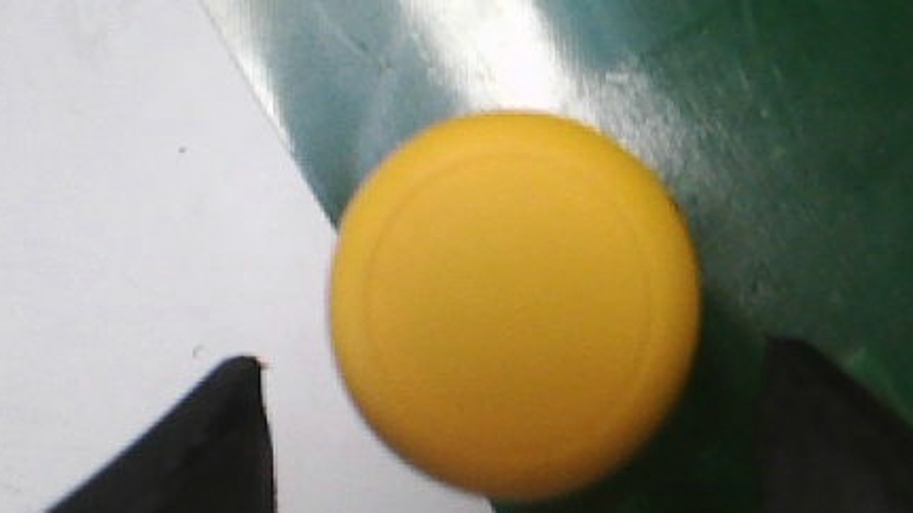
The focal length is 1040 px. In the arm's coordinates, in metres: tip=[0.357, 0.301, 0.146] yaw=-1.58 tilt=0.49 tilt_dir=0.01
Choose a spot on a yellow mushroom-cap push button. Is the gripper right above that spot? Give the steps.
Yellow mushroom-cap push button: at (515, 299)
Where the gripper would land: (534, 431)
Error right in the picture ~ -0.001 m
Error up in the picture ~ 0.015 m
Picture right, in the arm's axes = (cos(yaw), sin(yaw)) = (cos(-1.58), sin(-1.58)) = (-0.009, -1.000)
Picture up, in the arm's axes = (-sin(yaw), cos(yaw)) = (1.000, -0.009)
Move = error right * picture right + error up * picture up = -0.001 * (-0.009, -1.000) + 0.015 * (1.000, -0.009) = (0.015, 0.001) m
Goal = tip + move = (0.357, 0.301) + (0.015, 0.001) = (0.372, 0.302) m
Length of the move = sqrt(0.015**2 + 0.001**2) = 0.015 m
Lined up (within 0.02 m)? 0.015 < 0.02, so yes
